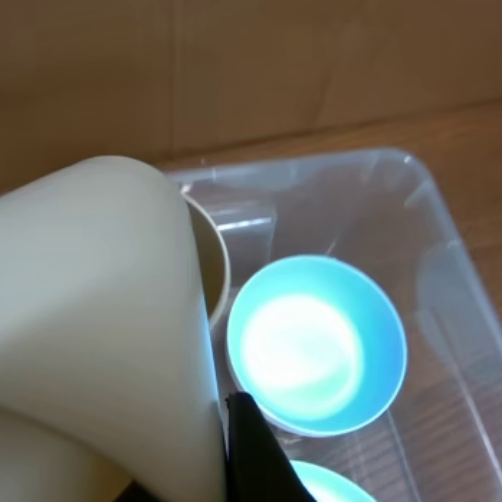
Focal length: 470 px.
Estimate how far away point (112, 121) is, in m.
0.39
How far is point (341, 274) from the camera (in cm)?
33.8
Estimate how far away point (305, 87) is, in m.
0.42
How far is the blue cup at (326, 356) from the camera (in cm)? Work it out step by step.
Physical span ≈ 12.1 cm
Endpoints: (254, 277), (380, 415)
Apparent span = sqrt((380 - 254)^2 + (415 - 277)^2) = 187 px
Depth = focal length * physical span / apparent span = 470 * 12.1 / 187 = 30.4 cm
